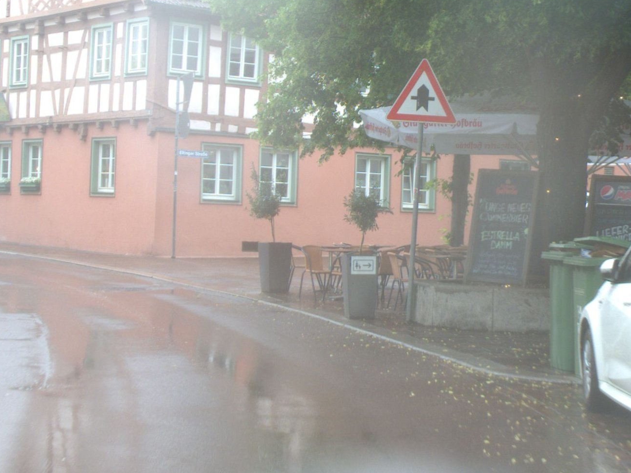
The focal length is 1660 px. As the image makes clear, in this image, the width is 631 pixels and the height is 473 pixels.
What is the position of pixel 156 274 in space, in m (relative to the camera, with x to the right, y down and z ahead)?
(-2.80, 0.67, 29.33)

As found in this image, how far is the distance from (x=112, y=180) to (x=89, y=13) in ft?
12.8

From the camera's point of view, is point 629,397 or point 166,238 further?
point 166,238

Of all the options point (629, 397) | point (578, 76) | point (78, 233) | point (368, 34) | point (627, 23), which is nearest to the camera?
point (629, 397)

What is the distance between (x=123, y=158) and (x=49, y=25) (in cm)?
454

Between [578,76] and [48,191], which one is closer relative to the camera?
[578,76]

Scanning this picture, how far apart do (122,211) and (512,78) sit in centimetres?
1779

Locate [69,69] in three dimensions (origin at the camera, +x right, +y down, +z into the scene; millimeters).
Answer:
(-5765, -3903, 38918)

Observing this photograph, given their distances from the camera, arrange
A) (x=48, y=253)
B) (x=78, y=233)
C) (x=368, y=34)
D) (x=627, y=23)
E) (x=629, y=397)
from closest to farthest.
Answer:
1. (x=629, y=397)
2. (x=627, y=23)
3. (x=368, y=34)
4. (x=48, y=253)
5. (x=78, y=233)

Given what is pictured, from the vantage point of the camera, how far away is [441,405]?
478 inches

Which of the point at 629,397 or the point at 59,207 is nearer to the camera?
the point at 629,397

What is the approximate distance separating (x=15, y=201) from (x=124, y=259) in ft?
30.4

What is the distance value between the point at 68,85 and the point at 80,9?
6.02ft

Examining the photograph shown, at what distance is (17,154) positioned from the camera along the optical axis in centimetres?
4193

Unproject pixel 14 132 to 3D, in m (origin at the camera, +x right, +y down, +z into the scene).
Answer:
(-7.52, -2.59, 41.52)

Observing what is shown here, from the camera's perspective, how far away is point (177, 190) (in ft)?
117

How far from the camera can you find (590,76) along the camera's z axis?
19.4m

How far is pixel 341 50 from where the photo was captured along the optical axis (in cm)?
2484

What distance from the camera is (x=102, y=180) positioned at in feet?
124

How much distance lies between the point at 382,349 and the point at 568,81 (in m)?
4.55

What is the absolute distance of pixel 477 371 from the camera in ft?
47.1

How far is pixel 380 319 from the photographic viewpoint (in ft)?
64.0

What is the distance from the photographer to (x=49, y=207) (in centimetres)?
3986
